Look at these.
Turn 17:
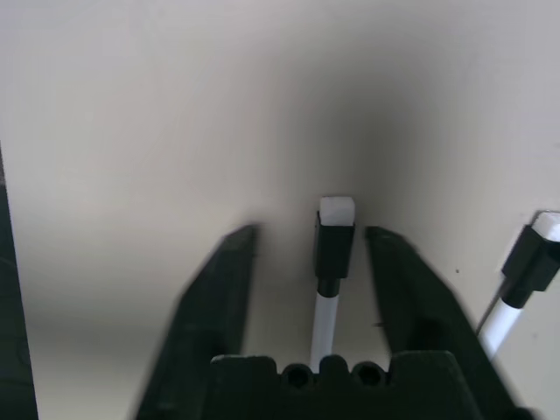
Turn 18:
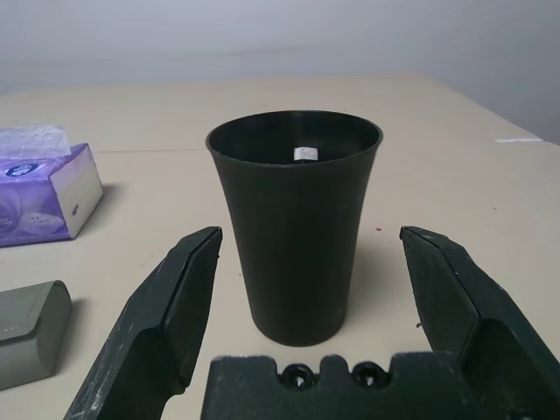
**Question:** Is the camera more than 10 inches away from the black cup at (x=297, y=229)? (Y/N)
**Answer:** N

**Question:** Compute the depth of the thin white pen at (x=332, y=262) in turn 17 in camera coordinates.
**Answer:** The range from the camera to the thin white pen at (x=332, y=262) in turn 17 is 5.2 inches.

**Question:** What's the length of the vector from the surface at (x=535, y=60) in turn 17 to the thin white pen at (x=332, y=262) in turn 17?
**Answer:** The straight-line distance between the surface at (x=535, y=60) in turn 17 and the thin white pen at (x=332, y=262) in turn 17 is 3.6 inches.

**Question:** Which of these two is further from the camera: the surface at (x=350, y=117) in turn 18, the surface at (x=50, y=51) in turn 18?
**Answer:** Between the surface at (x=350, y=117) in turn 18 and the surface at (x=50, y=51) in turn 18, the more distant from the lens is the surface at (x=50, y=51) in turn 18.

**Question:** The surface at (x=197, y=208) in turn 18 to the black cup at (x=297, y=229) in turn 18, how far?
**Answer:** distance from the surface at (x=197, y=208) in turn 18 to the black cup at (x=297, y=229) in turn 18 is roughly 8.5 inches

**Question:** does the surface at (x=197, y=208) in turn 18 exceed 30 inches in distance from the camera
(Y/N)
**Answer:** N

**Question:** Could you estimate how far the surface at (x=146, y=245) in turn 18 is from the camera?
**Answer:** The distance from the camera to the surface at (x=146, y=245) in turn 18 comes out to 11.6 inches.

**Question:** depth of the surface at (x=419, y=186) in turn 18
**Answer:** The camera is separated from the surface at (x=419, y=186) in turn 18 by 14.5 inches.

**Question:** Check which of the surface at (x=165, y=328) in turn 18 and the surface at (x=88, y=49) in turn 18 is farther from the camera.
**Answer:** As for the surface at (x=165, y=328) in turn 18 and the surface at (x=88, y=49) in turn 18, the farther away is the surface at (x=88, y=49) in turn 18.

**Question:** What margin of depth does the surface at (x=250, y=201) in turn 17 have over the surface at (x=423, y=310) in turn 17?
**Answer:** The offset in depth of the surface at (x=250, y=201) in turn 17 relative to the surface at (x=423, y=310) in turn 17 is 1.7 inches.

